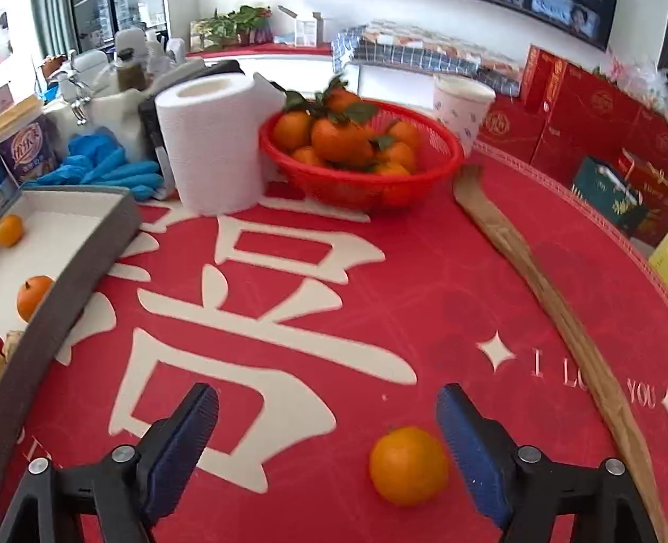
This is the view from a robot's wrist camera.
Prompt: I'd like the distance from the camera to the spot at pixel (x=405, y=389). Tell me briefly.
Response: Close to 16.3 cm.

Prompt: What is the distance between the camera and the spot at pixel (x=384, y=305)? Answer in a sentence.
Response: It's 20.0 cm away.

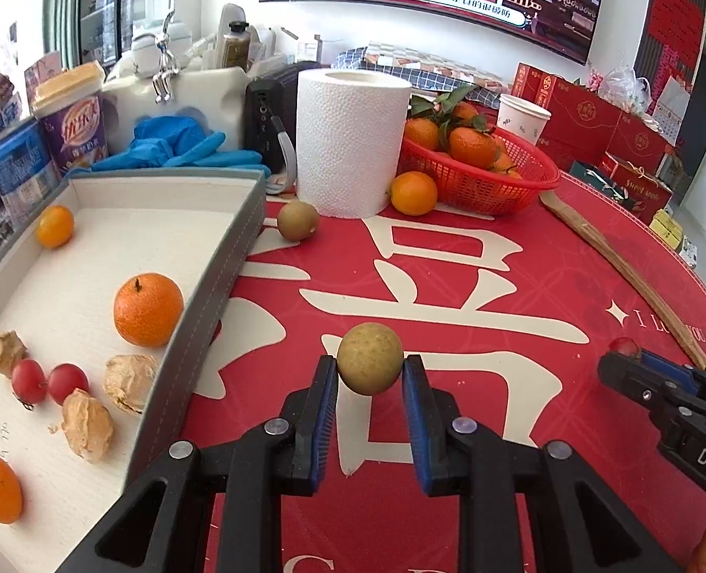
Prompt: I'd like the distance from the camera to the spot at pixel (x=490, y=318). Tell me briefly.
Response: Close to 17.6 cm.

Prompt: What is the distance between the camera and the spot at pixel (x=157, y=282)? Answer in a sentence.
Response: It's 13.0 cm away.

